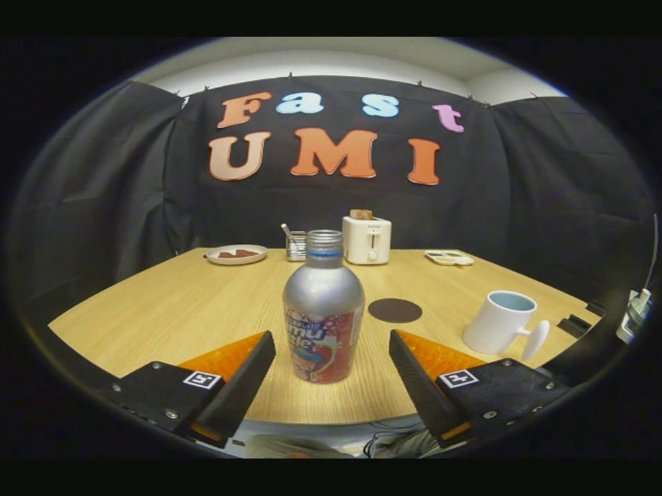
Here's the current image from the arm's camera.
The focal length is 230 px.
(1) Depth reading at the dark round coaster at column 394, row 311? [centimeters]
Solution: 34.7 centimetres
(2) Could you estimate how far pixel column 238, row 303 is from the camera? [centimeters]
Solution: 37.3 centimetres
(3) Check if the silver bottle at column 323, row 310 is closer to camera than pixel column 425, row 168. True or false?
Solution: true
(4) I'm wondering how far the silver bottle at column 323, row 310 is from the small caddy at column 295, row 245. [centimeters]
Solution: 50.4 centimetres
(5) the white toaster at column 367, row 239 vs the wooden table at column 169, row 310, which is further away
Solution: the white toaster
